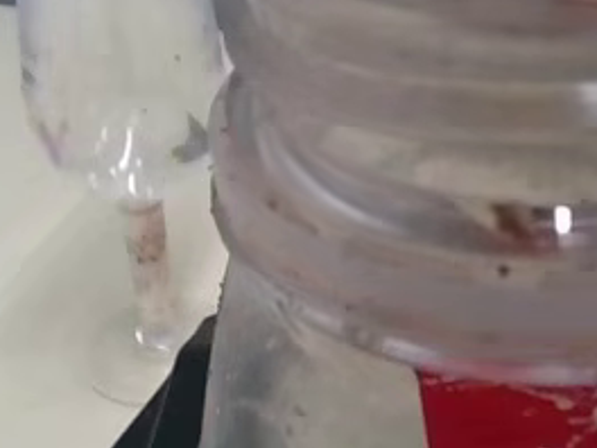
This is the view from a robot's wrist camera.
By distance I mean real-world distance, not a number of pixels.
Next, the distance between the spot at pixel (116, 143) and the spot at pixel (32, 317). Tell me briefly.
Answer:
0.142 m
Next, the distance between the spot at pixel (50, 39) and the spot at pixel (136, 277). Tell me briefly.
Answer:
0.115 m
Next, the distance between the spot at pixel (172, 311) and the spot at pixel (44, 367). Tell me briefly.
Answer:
0.058 m
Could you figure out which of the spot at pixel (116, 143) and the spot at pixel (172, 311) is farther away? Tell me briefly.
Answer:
The spot at pixel (172, 311), it's more distant.
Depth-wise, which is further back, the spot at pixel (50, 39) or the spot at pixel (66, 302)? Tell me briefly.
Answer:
It's the spot at pixel (66, 302).
